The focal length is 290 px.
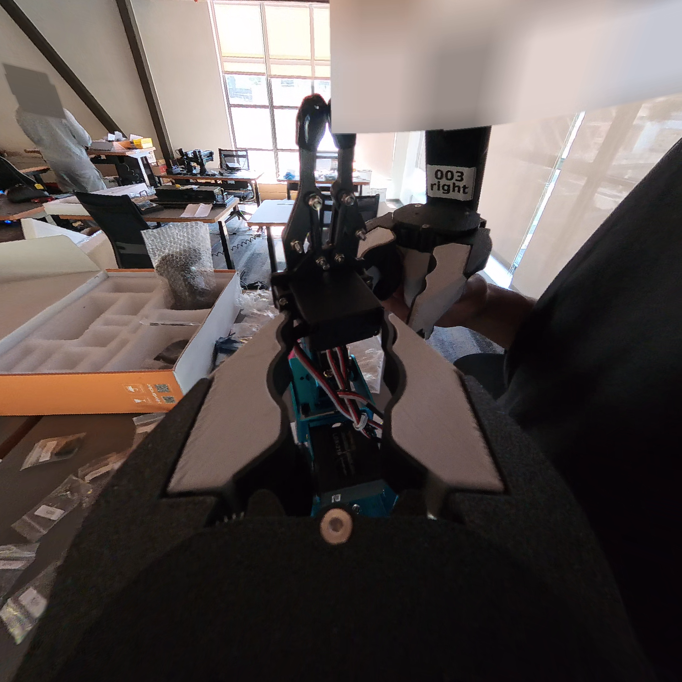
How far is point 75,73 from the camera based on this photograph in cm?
468.4

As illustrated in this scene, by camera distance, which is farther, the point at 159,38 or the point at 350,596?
the point at 159,38

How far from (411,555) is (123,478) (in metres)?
0.062

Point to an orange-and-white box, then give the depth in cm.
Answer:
(92, 391), 40.2 cm

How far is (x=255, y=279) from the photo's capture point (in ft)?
10.145

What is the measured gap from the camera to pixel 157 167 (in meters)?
4.777

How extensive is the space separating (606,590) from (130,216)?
8.288 feet

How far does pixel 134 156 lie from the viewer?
355.4 cm

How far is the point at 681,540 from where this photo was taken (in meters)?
0.155

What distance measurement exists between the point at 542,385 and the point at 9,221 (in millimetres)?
6856

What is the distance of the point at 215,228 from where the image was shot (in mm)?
4273

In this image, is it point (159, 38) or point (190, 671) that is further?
point (159, 38)

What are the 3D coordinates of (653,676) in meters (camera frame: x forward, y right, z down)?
(0.040, 0.043, 0.047)

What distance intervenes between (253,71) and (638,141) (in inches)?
226.18

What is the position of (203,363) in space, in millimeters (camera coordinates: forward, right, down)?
(477, -230, 38)

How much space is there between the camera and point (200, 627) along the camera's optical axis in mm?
41

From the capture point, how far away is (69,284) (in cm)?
58.4

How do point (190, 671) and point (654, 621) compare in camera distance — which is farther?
point (654, 621)
